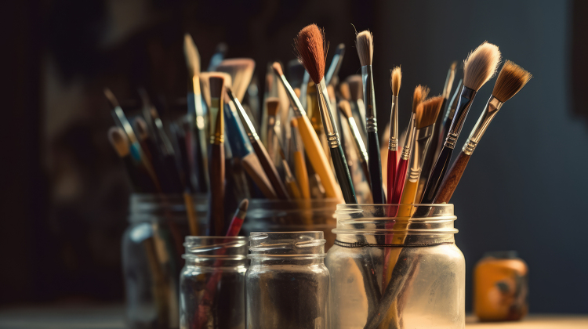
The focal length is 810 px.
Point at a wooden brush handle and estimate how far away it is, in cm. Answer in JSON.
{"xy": [216, 190], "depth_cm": 55.7}
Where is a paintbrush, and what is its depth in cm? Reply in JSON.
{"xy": [316, 71], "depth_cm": 51.4}
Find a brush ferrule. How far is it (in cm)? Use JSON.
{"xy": [327, 114], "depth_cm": 51.9}
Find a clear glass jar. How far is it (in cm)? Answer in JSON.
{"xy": [292, 217], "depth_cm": 56.6}
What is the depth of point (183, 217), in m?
0.624
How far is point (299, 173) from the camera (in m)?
0.572
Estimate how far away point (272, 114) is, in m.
0.601
